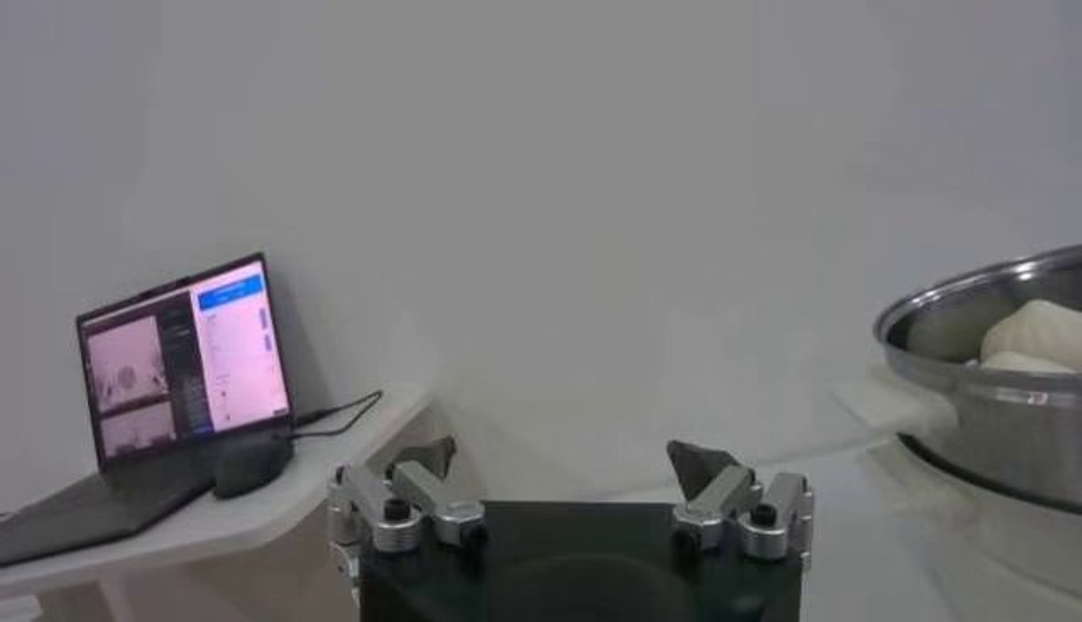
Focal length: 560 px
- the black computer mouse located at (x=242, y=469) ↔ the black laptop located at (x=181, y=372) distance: 33 centimetres
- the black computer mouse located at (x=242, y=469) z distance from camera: 56 centimetres
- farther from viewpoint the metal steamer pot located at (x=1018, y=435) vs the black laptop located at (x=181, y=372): the black laptop
